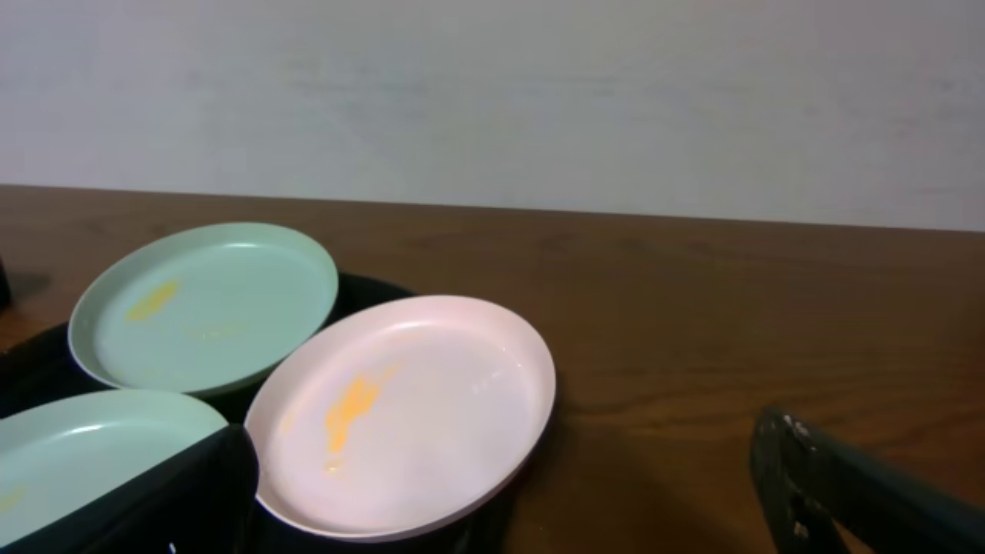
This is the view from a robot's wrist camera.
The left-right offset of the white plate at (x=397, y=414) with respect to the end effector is 5.7 centimeters to the left.
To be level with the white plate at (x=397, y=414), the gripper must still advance 17.5 centimeters.
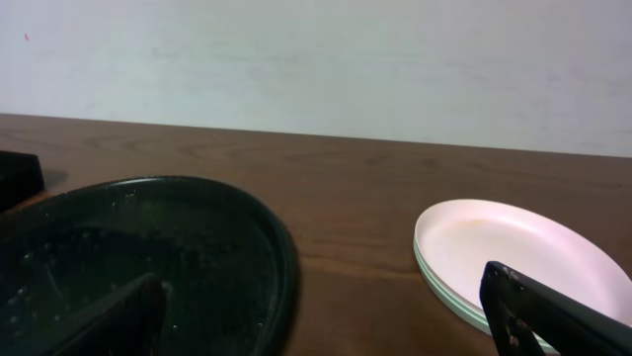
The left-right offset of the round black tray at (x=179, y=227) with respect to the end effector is 15.8 centimeters to the left.
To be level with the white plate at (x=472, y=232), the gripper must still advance 23.1 centimeters.
